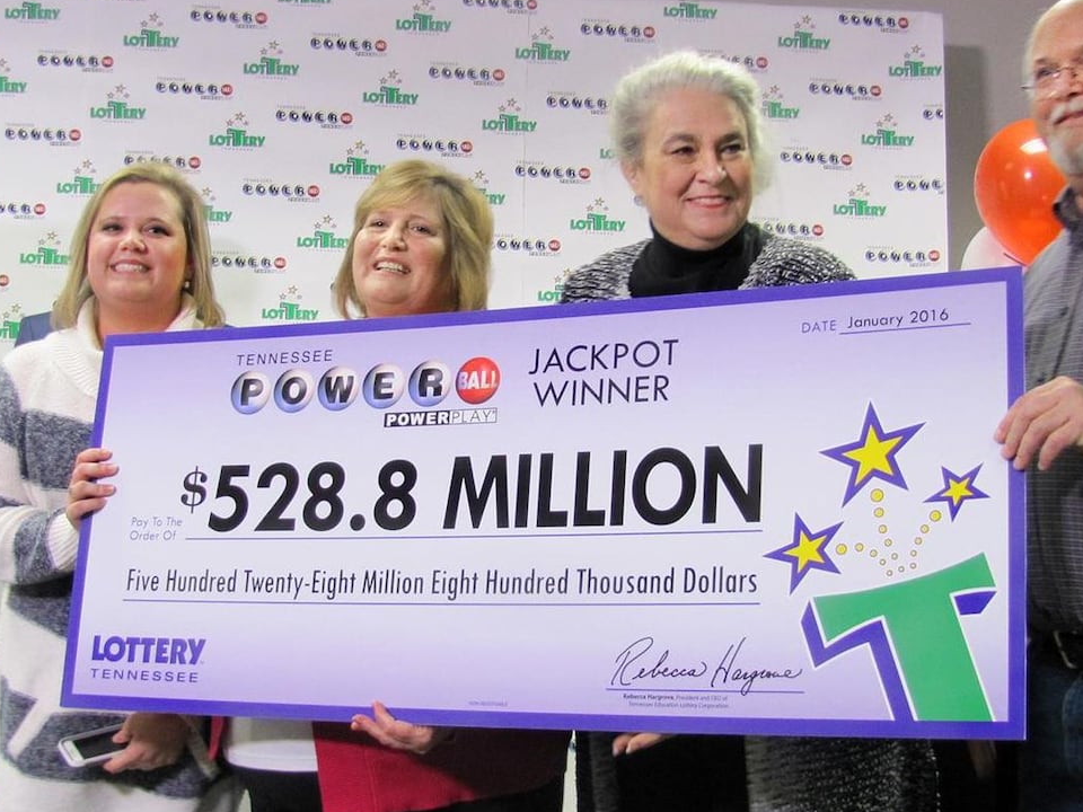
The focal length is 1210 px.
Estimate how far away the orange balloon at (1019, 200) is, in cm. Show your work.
Edge pixels: (1021, 119), (1022, 265)
Real size ≈ 37.4 cm
Size in the image = √((1022 - 1021)² + (265 - 119)²) = 146 px
Depth = focal length × real size / size in the image = 1210 × 37.4 / 146 = 310.0 cm
